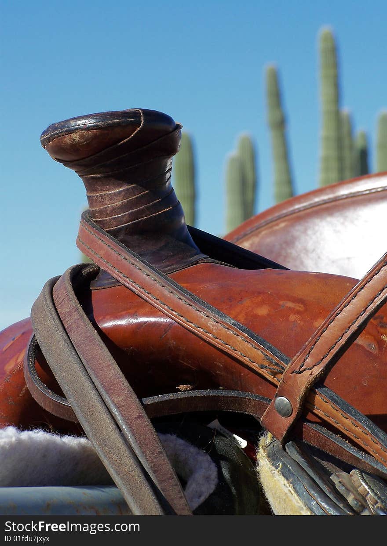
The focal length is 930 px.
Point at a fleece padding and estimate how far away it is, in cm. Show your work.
Location: (278, 485)
Opposite edges: (260, 439), (293, 515)
Size in pixels = √((293 - 260)² + (515 - 439)²) = 83 px
Actual size ≈ 4.9 cm
Distance = focal length · actual size / size in pixels = 930 · 4.9 / 83 = 54.9 cm
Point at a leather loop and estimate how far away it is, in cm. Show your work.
Location: (94, 411)
Opposite edges: (35, 302), (151, 514)
Size in pixels = √((151 - 35)² + (514 - 302)²) = 242 px
Actual size ≈ 15.1 cm
Distance = focal length · actual size / size in pixels = 930 · 15.1 / 242 = 58.0 cm
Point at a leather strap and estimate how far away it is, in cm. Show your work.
Location: (116, 392)
Opposite edges: (56, 283), (184, 514)
Size in pixels = √((184 - 56)² + (514 - 283)²) = 264 px
Actual size ≈ 16.6 cm
Distance = focal length · actual size / size in pixels = 930 · 16.6 / 264 = 58.5 cm
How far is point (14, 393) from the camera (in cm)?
65.3
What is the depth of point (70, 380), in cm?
59.7
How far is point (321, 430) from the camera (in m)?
0.570
